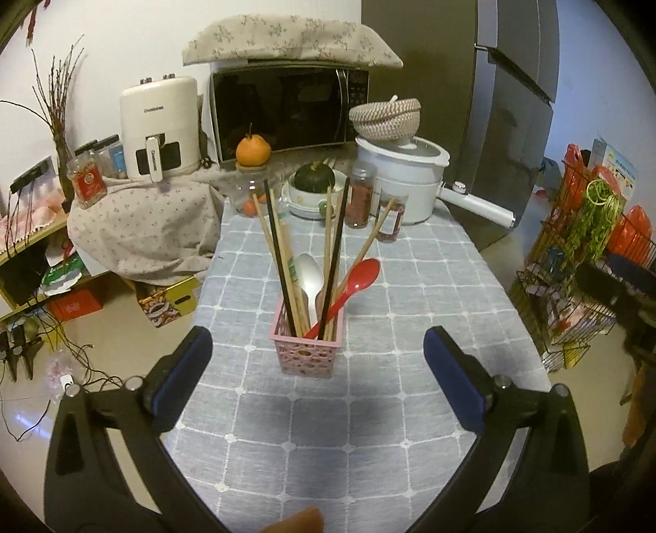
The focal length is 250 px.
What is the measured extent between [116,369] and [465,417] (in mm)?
890

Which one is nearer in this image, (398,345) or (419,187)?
(398,345)

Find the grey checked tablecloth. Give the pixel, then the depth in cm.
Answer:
(369,431), 25.1 cm

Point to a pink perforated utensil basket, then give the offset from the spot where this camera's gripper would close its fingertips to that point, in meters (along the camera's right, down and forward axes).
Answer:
(307, 355), offset (-0.011, 0.076, 0.144)

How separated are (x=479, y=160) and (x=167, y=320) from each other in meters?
1.060

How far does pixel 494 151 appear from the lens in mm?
574

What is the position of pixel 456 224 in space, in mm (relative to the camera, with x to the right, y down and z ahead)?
(373, -90, 598)

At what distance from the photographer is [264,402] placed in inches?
11.05

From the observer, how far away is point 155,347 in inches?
24.99

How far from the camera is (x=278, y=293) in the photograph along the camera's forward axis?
42.4 cm

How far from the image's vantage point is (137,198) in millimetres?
535

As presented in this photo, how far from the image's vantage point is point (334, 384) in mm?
304

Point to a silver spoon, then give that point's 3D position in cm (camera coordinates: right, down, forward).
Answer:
[310,273], at (-0.8, 1.7, 29.2)

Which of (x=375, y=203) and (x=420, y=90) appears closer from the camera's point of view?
(x=375, y=203)

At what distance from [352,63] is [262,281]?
623mm

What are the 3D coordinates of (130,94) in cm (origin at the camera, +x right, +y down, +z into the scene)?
(-47.2, -41.4, 40.0)

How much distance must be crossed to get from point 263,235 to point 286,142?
280 millimetres

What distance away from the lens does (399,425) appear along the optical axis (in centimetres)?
25.3

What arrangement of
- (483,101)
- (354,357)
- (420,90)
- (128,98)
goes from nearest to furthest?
(354,357) → (128,98) → (483,101) → (420,90)

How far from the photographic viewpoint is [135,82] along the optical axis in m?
0.518

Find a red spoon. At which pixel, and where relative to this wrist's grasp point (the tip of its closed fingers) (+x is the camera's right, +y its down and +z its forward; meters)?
[359,277], offset (0.045, -0.015, 0.133)
